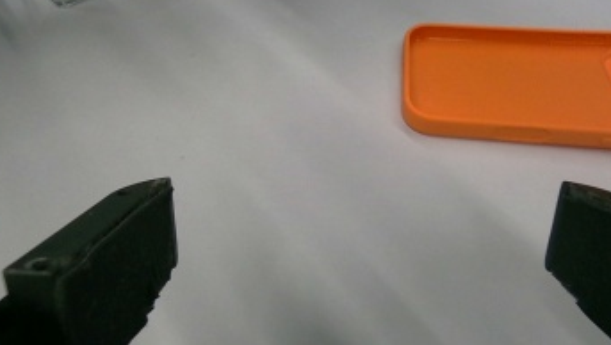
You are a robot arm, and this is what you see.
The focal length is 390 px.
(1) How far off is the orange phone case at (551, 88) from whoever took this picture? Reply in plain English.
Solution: Around 18.9 centimeters.
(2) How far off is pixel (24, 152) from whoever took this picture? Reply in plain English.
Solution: Around 19.2 centimeters.
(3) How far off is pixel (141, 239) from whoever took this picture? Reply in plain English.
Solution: Around 7.5 centimeters.
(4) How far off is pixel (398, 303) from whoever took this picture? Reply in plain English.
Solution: Around 13.8 centimeters.
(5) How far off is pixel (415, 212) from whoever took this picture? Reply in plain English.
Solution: Around 15.8 centimeters.
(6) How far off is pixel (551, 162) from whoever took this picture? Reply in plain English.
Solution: Around 16.6 centimeters.
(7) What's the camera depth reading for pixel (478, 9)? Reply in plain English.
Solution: It's 23.3 centimeters away.
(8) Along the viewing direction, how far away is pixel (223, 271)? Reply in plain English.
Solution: Approximately 15.0 centimeters.
